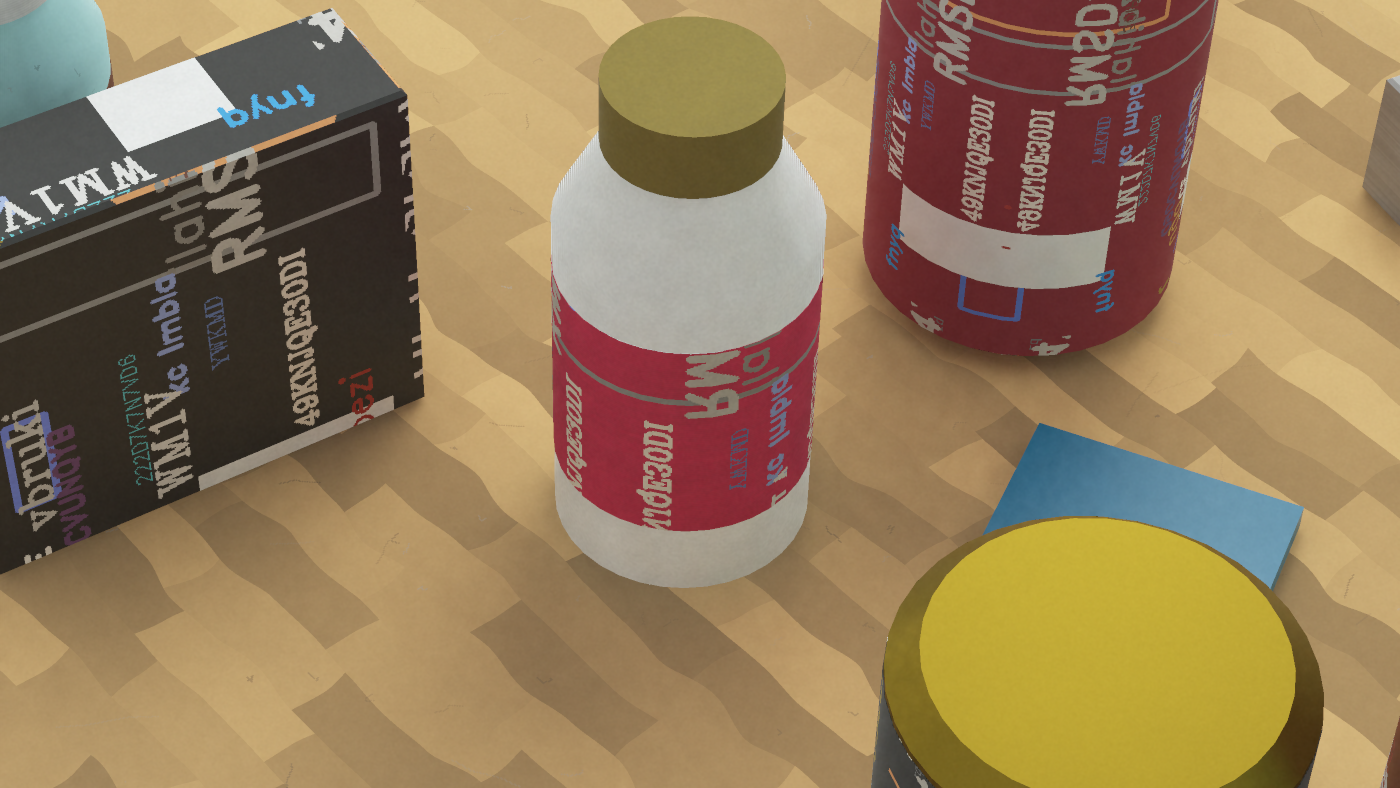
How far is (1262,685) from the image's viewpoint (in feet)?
1.259

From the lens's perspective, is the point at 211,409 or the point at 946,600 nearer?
the point at 946,600

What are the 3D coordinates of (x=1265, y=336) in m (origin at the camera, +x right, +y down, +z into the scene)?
(0.108, -0.011, 0.618)

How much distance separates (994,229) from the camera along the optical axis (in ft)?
1.912

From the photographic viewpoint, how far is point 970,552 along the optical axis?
398 millimetres

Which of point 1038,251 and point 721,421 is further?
point 1038,251

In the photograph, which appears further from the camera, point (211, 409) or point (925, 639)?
point (211, 409)

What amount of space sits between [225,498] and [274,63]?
82mm

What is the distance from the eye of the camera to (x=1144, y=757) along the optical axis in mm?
376

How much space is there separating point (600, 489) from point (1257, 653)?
0.628ft

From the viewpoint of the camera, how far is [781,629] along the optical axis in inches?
22.19

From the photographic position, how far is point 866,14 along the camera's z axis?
0.683 meters

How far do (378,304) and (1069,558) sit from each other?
211 mm

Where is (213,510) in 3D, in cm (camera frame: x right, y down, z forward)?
(-8.7, 2.1, 58.0)

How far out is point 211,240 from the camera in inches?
21.42

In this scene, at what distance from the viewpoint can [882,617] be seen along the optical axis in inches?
22.28

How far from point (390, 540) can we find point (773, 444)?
0.074 metres
